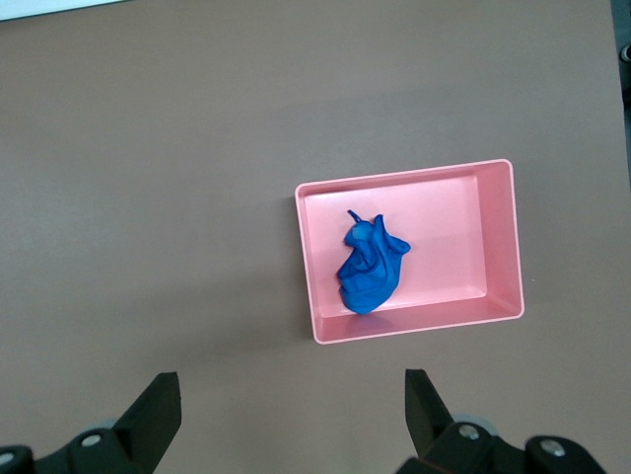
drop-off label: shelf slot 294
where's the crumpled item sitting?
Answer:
inside the pink tray
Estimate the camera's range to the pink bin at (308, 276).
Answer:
579 millimetres
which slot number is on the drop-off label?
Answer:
The label says slot 294.
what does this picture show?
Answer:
A top-down view of a pink tray holding a crumpled blue item on a grey surface, with black gripper fingers at the bottom.
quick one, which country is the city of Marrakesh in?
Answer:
Marrakesh is in Morocco.
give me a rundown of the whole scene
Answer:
A pink rectangular tray sits on a plain grey surface with a crumpled blue piece of what looks like fabric or rubber in it. Two black gripper fingers poke in from the bottom edge. The rest of the surface is mostly empty.
